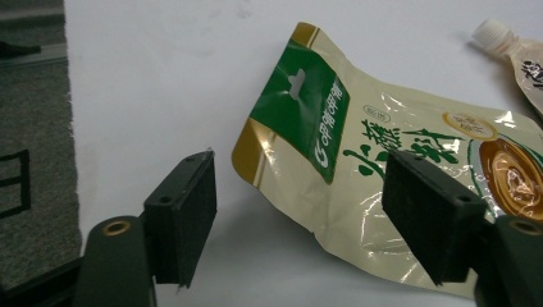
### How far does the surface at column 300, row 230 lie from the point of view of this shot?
13 centimetres

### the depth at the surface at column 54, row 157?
81 centimetres

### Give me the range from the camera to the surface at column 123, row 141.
14 centimetres

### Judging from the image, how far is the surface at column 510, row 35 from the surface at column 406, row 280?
21 centimetres

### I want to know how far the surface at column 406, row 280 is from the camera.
12 centimetres

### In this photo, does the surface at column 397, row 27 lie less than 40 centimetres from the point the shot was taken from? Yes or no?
yes

